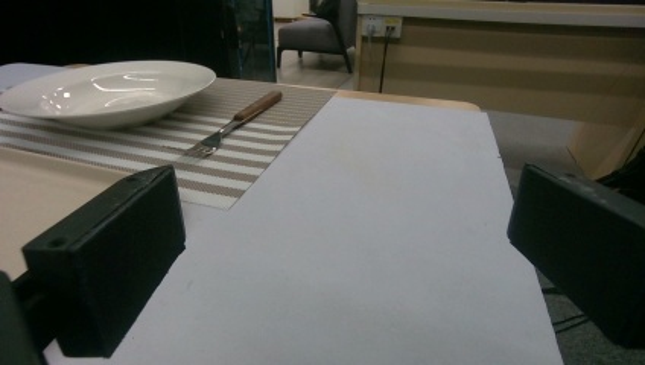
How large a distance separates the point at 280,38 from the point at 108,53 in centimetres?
212.7

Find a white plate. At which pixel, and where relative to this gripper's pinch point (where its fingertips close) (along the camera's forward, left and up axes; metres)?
(107, 90), offset (0.311, 0.286, 0.125)

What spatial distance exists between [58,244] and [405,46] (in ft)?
5.119

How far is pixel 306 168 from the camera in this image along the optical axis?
0.286 meters

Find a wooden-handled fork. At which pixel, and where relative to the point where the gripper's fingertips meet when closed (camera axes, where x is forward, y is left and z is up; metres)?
[231, 126], offset (0.241, 0.105, 0.066)

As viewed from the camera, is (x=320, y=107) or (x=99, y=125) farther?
(x=320, y=107)

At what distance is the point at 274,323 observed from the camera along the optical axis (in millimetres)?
156

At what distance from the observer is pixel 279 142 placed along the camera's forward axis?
32.8 cm

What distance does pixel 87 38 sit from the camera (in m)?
1.086

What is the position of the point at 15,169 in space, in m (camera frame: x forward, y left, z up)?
(0.272, 0.253, 0.010)

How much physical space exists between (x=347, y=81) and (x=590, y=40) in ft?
6.754

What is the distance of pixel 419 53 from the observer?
143.2cm

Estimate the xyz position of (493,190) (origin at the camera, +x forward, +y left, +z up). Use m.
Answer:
(0.257, -0.134, -0.007)

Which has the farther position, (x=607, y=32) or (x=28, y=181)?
(x=607, y=32)

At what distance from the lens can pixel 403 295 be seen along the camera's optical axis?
170 mm

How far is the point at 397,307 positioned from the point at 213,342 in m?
0.088

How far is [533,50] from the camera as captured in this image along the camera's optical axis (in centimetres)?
131.3

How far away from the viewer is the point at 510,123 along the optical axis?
7.352ft

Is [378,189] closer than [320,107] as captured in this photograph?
Yes
